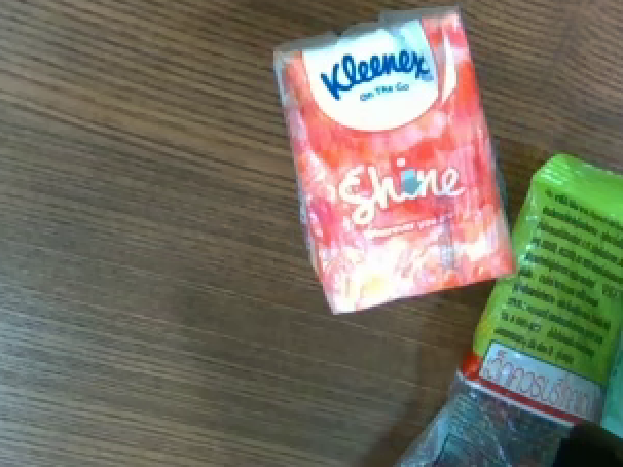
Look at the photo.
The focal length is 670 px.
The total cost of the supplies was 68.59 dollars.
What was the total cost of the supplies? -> The total cost of the supplies was 68.59 dollars.
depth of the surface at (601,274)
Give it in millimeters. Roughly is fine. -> 214 millimeters
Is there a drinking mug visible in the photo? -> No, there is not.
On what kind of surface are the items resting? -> The items are resting on a brown surface with a wood grain pattern.
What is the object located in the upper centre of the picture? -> It is a pack of Kleenex On The Go tissues.
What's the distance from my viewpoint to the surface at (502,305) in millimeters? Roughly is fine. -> 215 millimeters
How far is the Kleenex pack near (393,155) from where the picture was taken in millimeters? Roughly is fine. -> 180 millimeters
